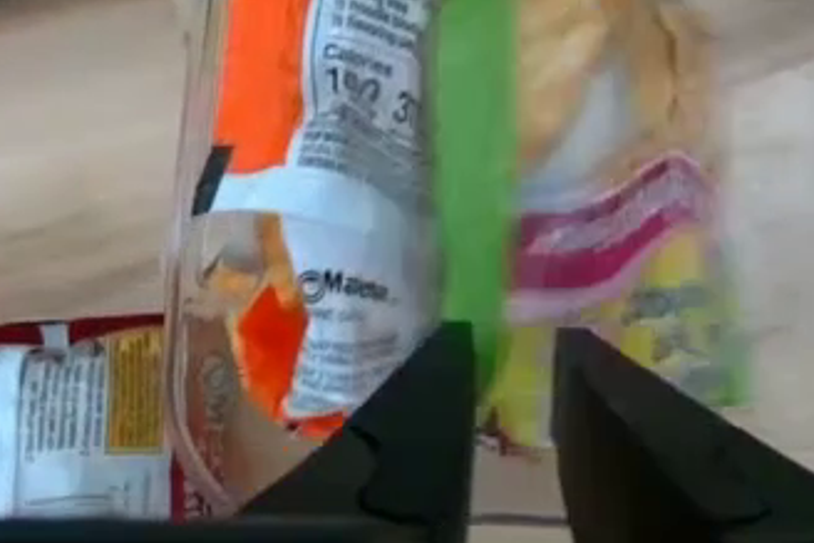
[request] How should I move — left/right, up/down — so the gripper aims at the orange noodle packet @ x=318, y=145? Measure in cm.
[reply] Move 3.1 centimetres to the left and 2.1 centimetres up.
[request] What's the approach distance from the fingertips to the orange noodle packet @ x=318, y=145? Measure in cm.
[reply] Approx. 3.5 centimetres.
